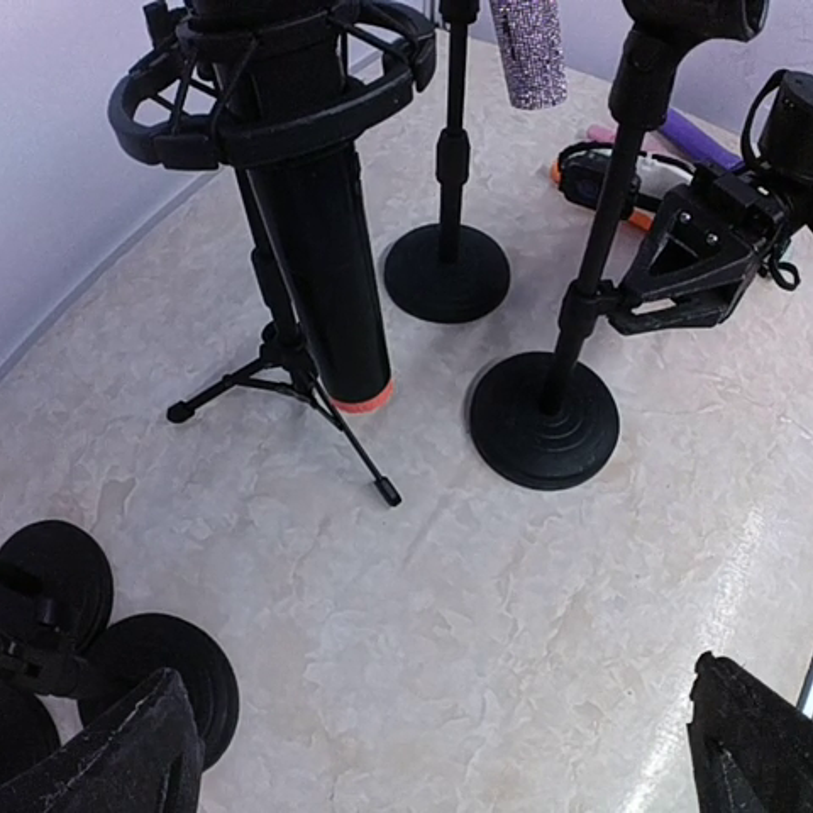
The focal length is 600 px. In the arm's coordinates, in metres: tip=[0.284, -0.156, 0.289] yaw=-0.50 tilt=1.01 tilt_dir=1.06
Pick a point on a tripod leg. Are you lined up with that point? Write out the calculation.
Tripod leg: pixel (387, 490)
Where the gripper would land if it went straight down: (434, 729)
Error right in the image ≈ -0.030 m
Error up in the image ≈ 0.158 m
Image right, in the arm's axes = (cos(yaw), sin(yaw)) = (cos(-0.50), sin(-0.50)) = (0.878, -0.479)
Image up, in the arm's axes = (-sin(yaw), cos(yaw)) = (0.479, 0.878)
Move = error right · image right + error up · image up = -0.030 · (0.878, -0.479) + 0.158 · (0.479, 0.878) = (0.049, 0.153) m
New position = tip + move = (0.284, -0.156) + (0.049, 0.153) = (0.333, -0.003) m
Length of the move = √(0.049² + 0.153²) = 0.161 m
Lined up (within 0.02 m)? 0.161 ≥ 0.02, so no
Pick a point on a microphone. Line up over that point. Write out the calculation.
Microphone: pixel (525, 24)
Where the gripper would land if it went straight down: (434, 729)
Error right in the image ≈ 0.055 m
Error up in the image ≈ 0.329 m
Image right, in the arm's axes = (cos(yaw), sin(yaw)) = (cos(-0.50), sin(-0.50)) = (0.878, -0.479)
Image up, in the arm's axes = (-sin(yaw), cos(yaw)) = (0.479, 0.878)
Move = error right · image right + error up · image up = 0.055 · (0.878, -0.479) + 0.329 · (0.479, 0.878) = (0.206, 0.263) m
New position = tip + move = (0.284, -0.156) + (0.206, 0.263) = (0.490, 0.107) m
Length of the move = √(0.206² + 0.263²) = 0.334 m
Lined up already (within 0.02 m)? 0.334 ≥ 0.02, so no
